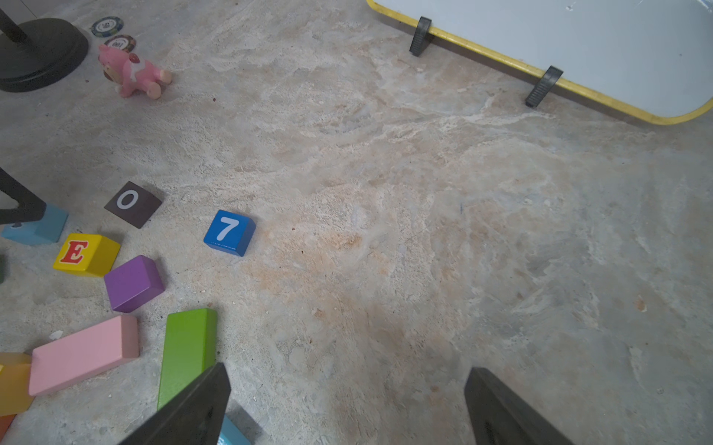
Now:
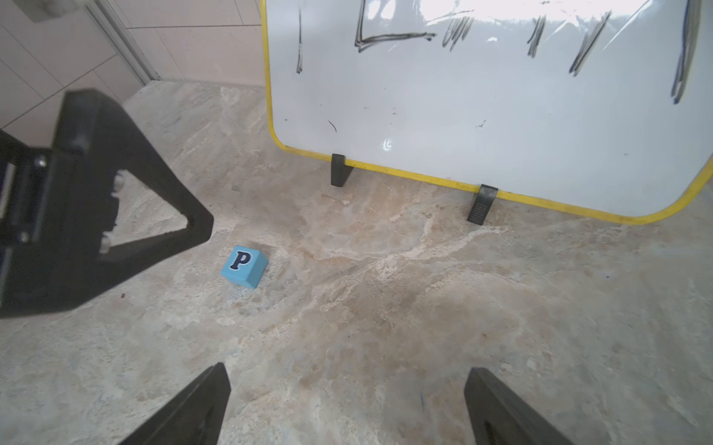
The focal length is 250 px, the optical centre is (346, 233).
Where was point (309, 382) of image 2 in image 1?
[376, 183]
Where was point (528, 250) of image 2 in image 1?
[567, 135]
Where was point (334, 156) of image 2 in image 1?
[422, 19]
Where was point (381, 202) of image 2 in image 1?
[451, 76]
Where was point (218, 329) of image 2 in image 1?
[301, 138]
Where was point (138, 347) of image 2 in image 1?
[232, 137]
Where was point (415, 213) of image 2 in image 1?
[480, 90]
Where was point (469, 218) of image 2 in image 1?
[526, 100]
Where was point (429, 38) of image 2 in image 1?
out of view
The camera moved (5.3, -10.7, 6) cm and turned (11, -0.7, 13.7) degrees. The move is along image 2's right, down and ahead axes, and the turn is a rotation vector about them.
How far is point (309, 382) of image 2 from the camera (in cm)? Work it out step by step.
Same point in image 1: (376, 183)
Lens distortion: small, but non-square pixels can throw off triangulation
Estimated depth ≈ 18.5 cm
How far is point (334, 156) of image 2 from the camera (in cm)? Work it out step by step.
Same point in image 1: (422, 19)
Lens distortion: small, but non-square pixels can throw off triangulation
Estimated depth ≈ 26.1 cm
